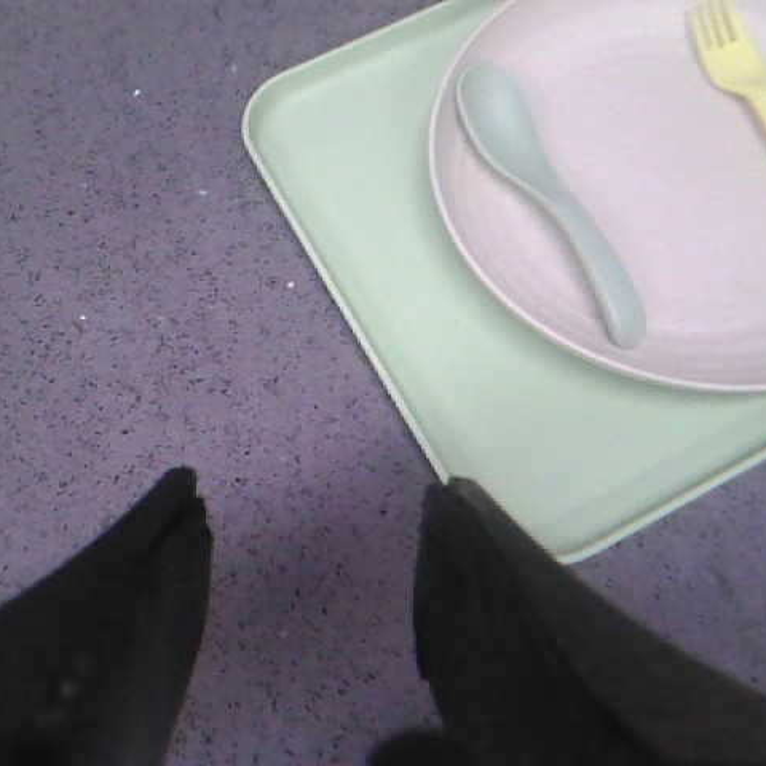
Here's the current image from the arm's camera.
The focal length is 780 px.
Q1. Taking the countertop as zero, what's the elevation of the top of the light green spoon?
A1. 2.6 cm

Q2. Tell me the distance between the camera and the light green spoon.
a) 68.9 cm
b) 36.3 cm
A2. b

